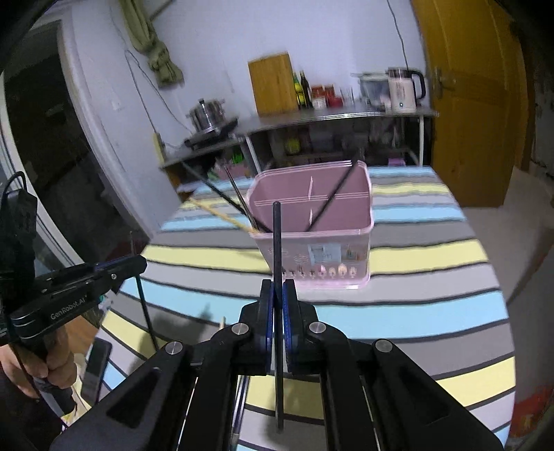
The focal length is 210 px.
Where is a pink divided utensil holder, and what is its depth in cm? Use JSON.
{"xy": [329, 256], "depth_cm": 24.5}
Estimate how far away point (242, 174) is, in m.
1.314
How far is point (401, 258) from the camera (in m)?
0.278
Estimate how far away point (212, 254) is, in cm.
40.3
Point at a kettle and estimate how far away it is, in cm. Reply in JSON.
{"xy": [404, 99], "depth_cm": 75.6}
